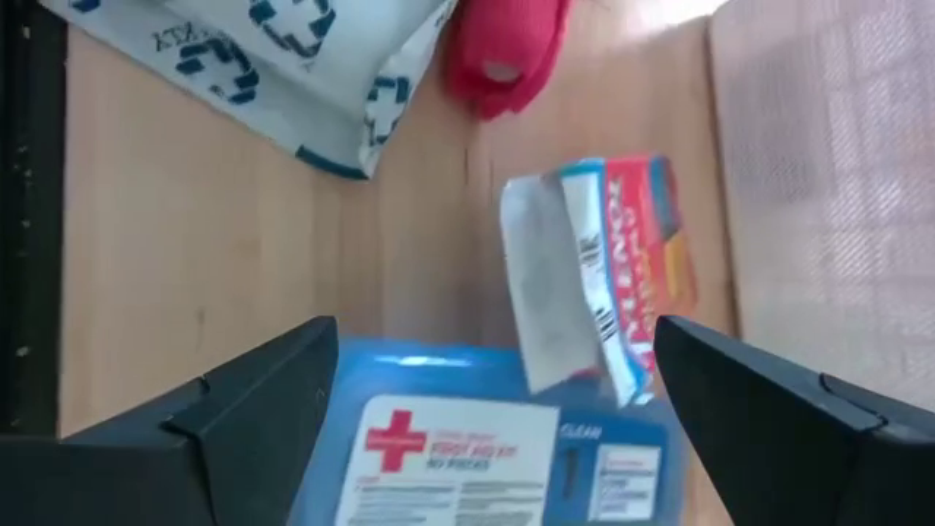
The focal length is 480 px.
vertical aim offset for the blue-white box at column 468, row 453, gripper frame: 0.053 metres down.
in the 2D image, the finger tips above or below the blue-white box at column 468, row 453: Above.
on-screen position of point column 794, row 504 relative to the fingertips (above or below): Below.
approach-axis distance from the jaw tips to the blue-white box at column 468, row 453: 0.023 metres.
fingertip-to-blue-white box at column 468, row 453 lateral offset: 0.010 metres left.
